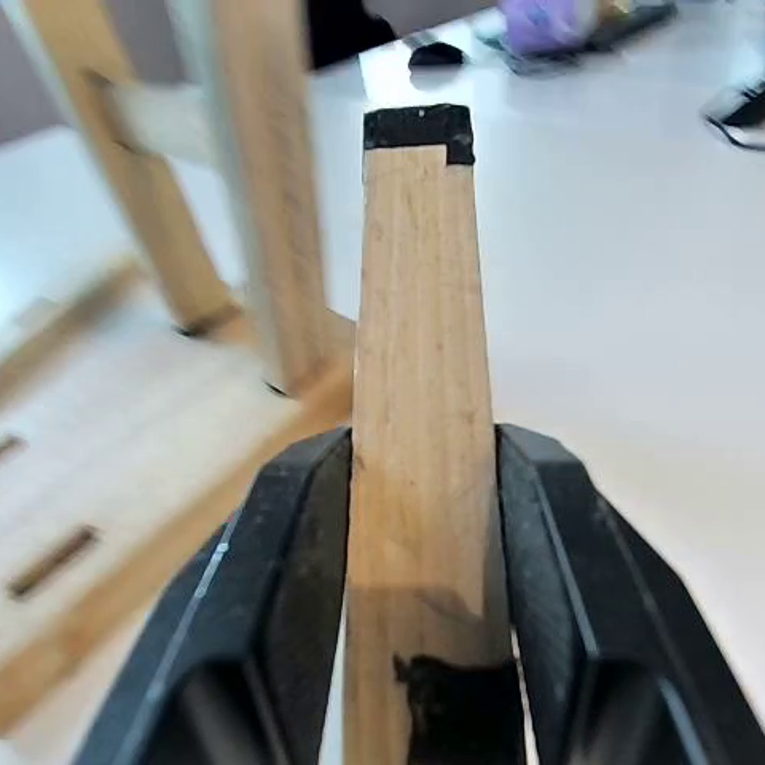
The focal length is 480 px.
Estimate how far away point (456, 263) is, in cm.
12.0
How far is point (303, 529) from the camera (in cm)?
6.7
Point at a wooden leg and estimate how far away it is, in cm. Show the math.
Position in the image: (424, 534)
Edges: (354, 434), (493, 437)
Size in pixels = √((493 - 354)² + (437 - 434)²) = 139 px
Physical size ≈ 2.8 cm
Distance from the camera = focal length × physical size / size in pixels = 480 × 2.8 / 139 = 9.7 cm
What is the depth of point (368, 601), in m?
0.083
